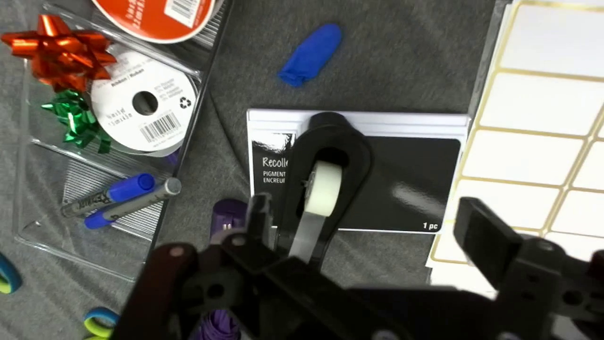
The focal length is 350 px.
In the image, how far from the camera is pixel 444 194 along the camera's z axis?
335 mm

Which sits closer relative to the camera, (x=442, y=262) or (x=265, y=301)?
(x=265, y=301)

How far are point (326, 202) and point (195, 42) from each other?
165mm

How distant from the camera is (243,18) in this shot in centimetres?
28.8

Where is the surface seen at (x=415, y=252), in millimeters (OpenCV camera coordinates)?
(126, 89, 387)

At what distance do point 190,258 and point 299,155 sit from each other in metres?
0.163

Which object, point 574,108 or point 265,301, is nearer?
point 265,301

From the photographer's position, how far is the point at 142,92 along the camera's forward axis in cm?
29.8

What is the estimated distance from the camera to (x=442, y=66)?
29.5 cm

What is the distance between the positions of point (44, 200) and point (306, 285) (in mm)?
410

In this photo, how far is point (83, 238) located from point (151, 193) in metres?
0.183

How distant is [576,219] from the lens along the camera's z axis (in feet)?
1.163

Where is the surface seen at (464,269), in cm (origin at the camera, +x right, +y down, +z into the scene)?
(18.3, 11.0, 39.2)

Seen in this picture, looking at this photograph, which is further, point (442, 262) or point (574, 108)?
point (442, 262)

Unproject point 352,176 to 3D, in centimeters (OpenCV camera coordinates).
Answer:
(3.8, 0.3, 26.0)

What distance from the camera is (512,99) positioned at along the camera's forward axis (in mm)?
301

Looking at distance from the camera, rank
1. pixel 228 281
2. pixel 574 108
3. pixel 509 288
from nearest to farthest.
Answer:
1. pixel 509 288
2. pixel 228 281
3. pixel 574 108

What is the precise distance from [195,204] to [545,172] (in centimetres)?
35.2

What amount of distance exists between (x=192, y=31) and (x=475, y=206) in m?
0.222

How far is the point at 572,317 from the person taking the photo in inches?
4.57

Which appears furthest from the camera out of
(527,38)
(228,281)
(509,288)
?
(527,38)

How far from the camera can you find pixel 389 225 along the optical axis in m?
0.356

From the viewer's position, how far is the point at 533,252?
11.2cm
